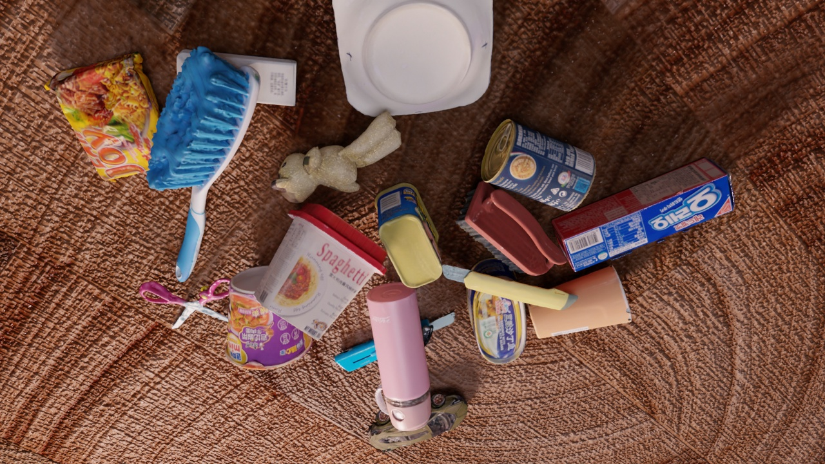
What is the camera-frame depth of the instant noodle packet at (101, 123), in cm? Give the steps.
Edges: (91, 64), (130, 175)
Physical span across the view ≈ 12.8 cm
Span in the image = √((130 − 91)² + (175 − 64)²) = 118 px
Focal length ≈ 590 px
Depth = focal length × physical span ÷ span in the image = 590 × 12.8 ÷ 118 = 64.0 cm
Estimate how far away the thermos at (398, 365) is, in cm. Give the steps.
Edges: (393, 283), (406, 431)
Physical span across the view ≈ 20.1 cm
Span in the image = √((406 − 393)² + (431 − 283)²) = 149 px
Depth = focal length × physical span ÷ span in the image = 590 × 20.1 ÷ 149 = 79.6 cm
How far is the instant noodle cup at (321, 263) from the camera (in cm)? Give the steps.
Edges: (349, 224), (283, 319)
Physical span across the view ≈ 13.1 cm
Span in the image = √((349 − 283)² + (319 − 224)²) = 116 px
Depth = focal length × physical span ÷ span in the image = 590 × 13.1 ÷ 116 = 66.6 cm
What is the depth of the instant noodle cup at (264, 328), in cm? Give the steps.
Edges: (265, 266), (265, 369)
Physical span across the view ≈ 13.0 cm
Span in the image = 369 − 266 = 103 px
Depth = focal length × physical span ÷ span in the image = 590 × 13.0 ÷ 103 = 74.5 cm
